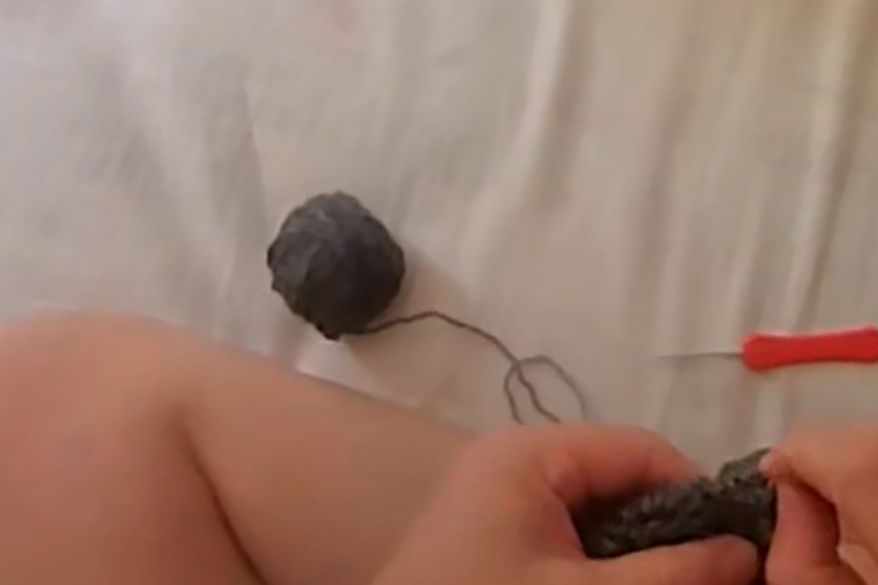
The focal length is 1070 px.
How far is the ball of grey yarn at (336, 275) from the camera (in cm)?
50.1
